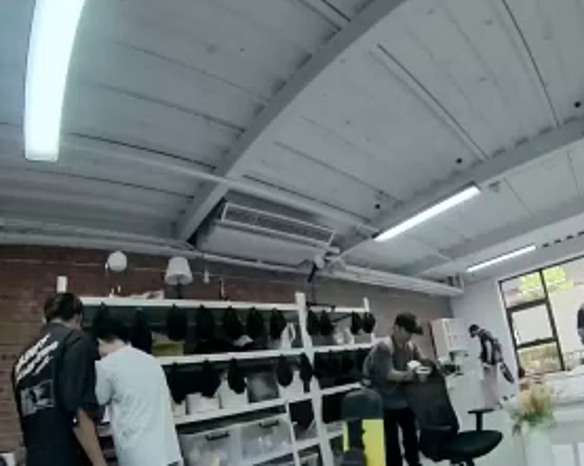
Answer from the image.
### What's the front-to-back distance from pixel x=216, y=342 to pixel x=91, y=258, relative to the camera?
0.43m

### Tell me whether pixel x=315, y=169 is closer to the camera than pixel x=515, y=241. True or false?
true

### I'd like the distance from the camera to pixel x=477, y=220.
3.82m

### Please compute the straight-line distance between pixel x=315, y=169 and pixel x=216, y=414.
2.15m

### Pixel x=216, y=414 vs pixel x=332, y=243, which is nearer the lens?
pixel x=216, y=414

